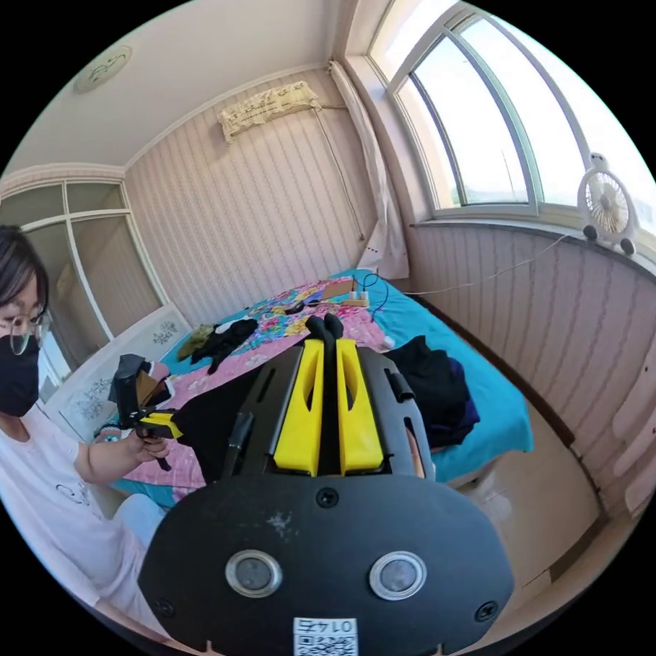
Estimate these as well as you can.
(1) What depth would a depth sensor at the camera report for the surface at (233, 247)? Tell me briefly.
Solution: Around 1.96 meters.
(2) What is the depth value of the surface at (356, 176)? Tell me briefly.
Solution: 1.74 meters or so.
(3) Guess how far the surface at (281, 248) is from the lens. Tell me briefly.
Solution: Close to 2.02 meters.
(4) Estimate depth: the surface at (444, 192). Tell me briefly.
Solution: 1.35 meters, roughly.
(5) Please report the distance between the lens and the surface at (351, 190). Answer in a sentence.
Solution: I'd say 1.80 meters.
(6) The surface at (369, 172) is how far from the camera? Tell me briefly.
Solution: Roughly 1.51 meters.
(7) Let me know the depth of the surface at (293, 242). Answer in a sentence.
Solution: It's 2.00 meters away.
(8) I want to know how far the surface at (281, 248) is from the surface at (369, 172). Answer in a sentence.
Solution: That's roughly 1.15 meters.
